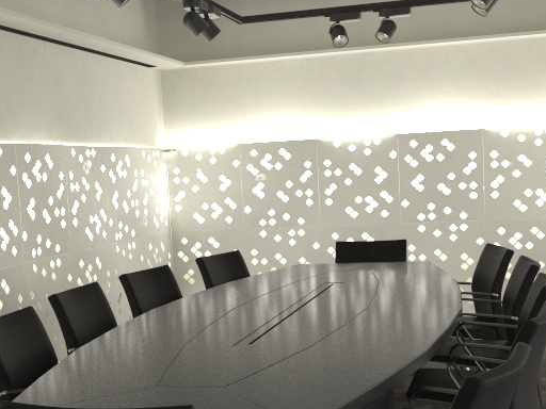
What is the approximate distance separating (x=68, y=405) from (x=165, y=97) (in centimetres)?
548

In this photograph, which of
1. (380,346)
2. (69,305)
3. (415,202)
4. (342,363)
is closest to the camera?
(342,363)

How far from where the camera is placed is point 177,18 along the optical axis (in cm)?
747

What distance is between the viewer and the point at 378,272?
15.7 ft

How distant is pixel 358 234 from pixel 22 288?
2819 millimetres

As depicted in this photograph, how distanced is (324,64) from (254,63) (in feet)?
1.79

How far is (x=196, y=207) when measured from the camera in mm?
7343

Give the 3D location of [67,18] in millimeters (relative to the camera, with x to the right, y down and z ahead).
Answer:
(-1283, -1159, 5925)

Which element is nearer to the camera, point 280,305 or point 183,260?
point 280,305

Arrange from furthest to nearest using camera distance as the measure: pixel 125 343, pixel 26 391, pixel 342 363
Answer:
pixel 125 343
pixel 342 363
pixel 26 391

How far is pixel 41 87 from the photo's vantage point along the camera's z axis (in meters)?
5.53

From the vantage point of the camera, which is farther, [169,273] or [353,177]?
[353,177]

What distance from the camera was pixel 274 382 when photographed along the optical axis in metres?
2.36

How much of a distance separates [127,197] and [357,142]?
1754mm

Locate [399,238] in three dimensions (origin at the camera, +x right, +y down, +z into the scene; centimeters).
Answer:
(92, 25, 699)

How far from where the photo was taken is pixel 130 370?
260cm

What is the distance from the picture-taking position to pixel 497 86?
6.93m

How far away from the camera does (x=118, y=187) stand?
21.1ft

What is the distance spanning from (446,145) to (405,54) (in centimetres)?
75

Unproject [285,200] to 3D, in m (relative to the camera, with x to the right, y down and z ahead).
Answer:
(0.09, -0.03, 7.33)

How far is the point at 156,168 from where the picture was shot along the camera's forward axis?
7.19 m

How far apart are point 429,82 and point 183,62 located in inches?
74.7

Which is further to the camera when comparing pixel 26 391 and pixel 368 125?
pixel 368 125
